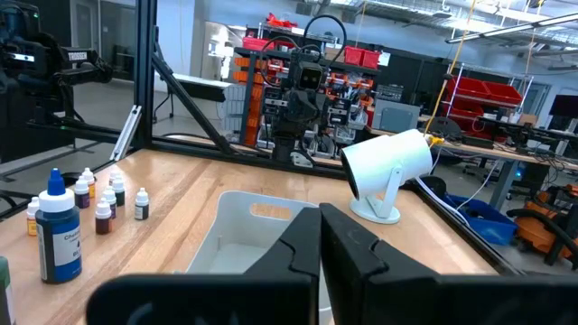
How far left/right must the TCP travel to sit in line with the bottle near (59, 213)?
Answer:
23.5 cm left.
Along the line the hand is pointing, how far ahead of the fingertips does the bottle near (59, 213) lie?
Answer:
15.0 cm.
